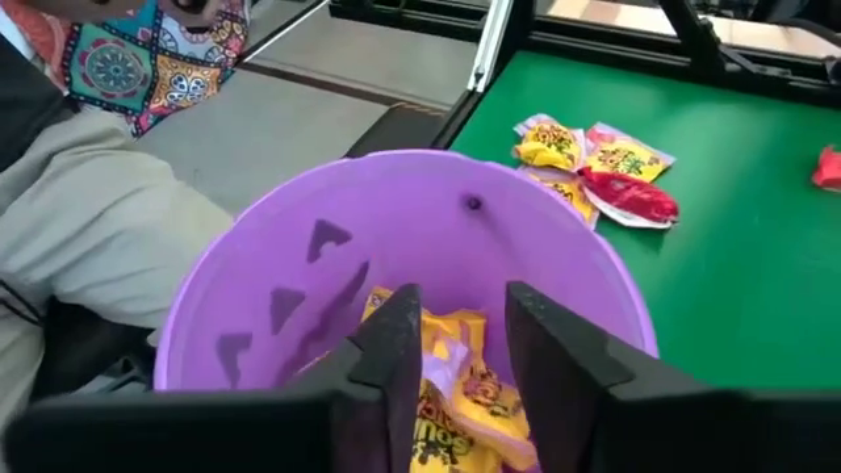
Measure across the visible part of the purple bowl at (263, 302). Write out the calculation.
True span ≈ 16.9 cm
Edge pixels: (192, 271), (625, 267)
Span in pixels = √((625 - 192)² + (271 - 267)²) = 433 px
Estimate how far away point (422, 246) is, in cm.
25.1
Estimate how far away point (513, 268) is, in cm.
23.2
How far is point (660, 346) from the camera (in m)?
0.280
